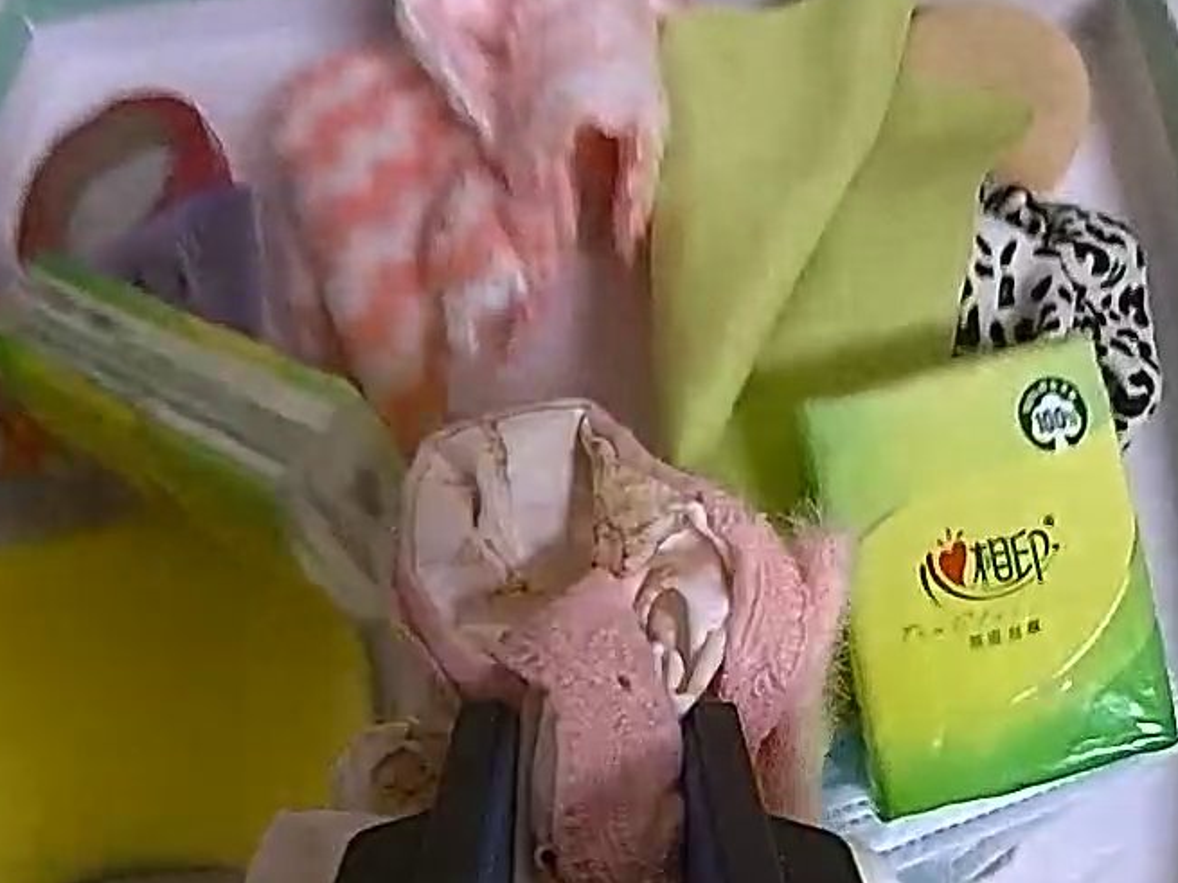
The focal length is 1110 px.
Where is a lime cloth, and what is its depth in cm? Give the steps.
Position in the image: (817, 202)
Opposite edges: (656, 221), (972, 239)
Size in pixels = √((972 - 656)² + (239 - 221)²) = 317 px
Actual size ≈ 5.4 cm
Depth = focal length × actual size / size in pixels = 1110 × 5.4 / 317 = 18.9 cm
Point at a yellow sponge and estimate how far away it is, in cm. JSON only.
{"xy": [89, 704], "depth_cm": 17.1}
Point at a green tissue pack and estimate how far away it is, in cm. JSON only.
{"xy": [1008, 639], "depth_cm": 14.5}
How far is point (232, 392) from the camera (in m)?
0.139
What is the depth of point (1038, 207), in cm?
19.9
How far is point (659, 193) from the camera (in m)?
0.189
